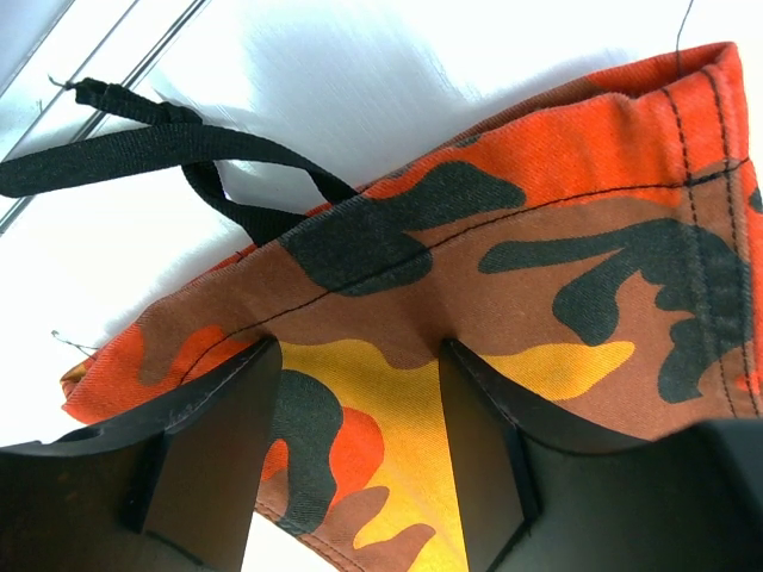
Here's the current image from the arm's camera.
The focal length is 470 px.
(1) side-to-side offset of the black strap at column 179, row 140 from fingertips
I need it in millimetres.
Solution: 43 to the left
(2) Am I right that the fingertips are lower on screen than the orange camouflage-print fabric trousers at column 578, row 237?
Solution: yes
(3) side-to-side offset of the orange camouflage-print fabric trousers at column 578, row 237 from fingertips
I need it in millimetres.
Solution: 58 to the right
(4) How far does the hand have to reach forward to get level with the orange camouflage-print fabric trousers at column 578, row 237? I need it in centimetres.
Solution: 0.7
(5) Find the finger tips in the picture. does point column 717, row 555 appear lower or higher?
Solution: lower
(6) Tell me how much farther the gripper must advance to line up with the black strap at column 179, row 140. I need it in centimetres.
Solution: 1.9
